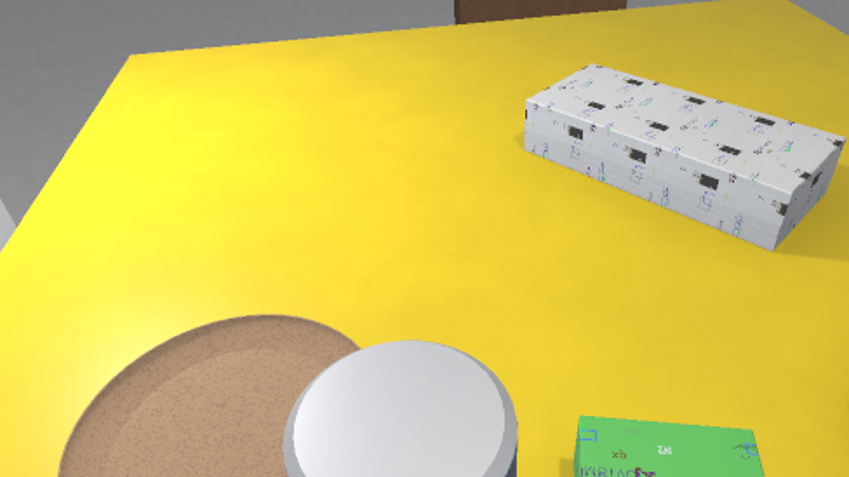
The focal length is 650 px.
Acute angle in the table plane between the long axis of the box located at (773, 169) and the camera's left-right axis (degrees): 46
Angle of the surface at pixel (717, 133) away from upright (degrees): 90
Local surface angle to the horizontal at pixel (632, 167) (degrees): 90
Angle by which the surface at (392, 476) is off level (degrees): 0
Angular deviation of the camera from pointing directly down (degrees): 53
